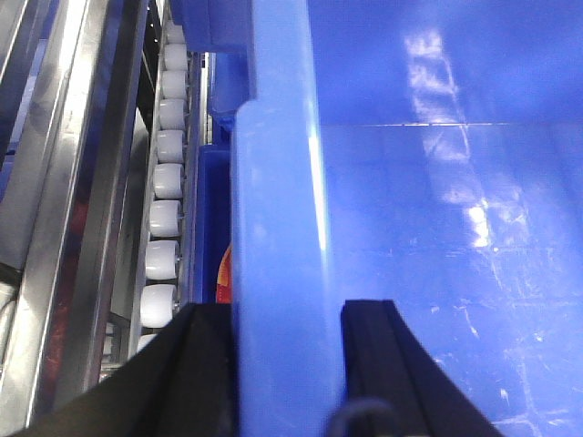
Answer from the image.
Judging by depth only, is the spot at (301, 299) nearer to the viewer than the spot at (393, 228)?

Yes

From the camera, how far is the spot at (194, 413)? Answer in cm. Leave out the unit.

7.1

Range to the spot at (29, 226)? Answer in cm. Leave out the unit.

32.7

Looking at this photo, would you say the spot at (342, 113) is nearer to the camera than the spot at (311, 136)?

No

